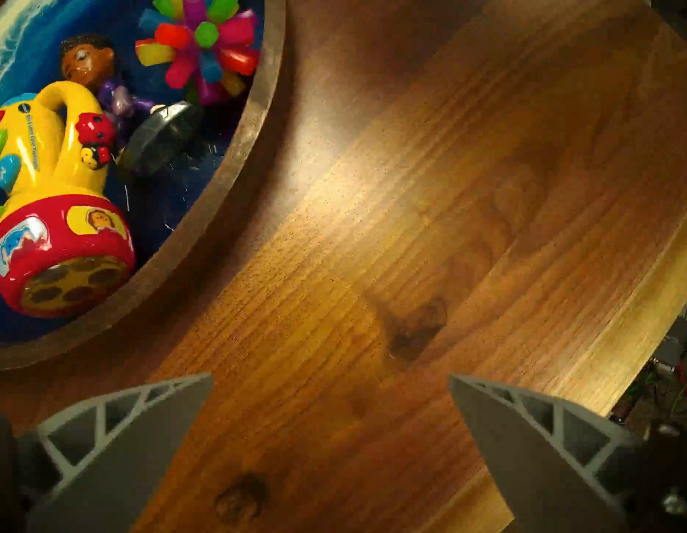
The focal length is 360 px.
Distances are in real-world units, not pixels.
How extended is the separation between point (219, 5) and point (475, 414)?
0.245 metres

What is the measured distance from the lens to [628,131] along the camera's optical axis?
0.813 ft

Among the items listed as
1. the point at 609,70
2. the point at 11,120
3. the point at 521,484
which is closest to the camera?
the point at 521,484

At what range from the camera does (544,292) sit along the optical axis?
236 mm

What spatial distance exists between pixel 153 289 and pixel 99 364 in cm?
9.6

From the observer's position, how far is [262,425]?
0.227 metres

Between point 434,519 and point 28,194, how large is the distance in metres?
0.314

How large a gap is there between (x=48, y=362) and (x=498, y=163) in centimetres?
35.5

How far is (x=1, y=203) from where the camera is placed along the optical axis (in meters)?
0.226

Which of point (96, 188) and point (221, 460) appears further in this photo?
point (221, 460)

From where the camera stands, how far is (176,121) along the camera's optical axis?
0.196 m

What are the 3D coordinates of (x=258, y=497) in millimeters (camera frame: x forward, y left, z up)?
(222, 56, -156)

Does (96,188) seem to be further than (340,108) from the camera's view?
No

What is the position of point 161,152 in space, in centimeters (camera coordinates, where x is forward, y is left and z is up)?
(20.5, 10.9, 6.9)

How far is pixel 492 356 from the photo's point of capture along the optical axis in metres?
0.232

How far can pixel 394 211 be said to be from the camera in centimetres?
24.1

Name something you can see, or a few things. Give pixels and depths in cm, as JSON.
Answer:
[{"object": "dark disc", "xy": [159, 137], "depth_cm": 19.5}, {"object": "spiky ball", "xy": [197, 42], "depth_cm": 19.0}, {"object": "yellow flashlight", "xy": [52, 192], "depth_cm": 16.0}, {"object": "doll", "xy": [85, 57], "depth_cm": 19.2}]

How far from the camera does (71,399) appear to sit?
0.742ft
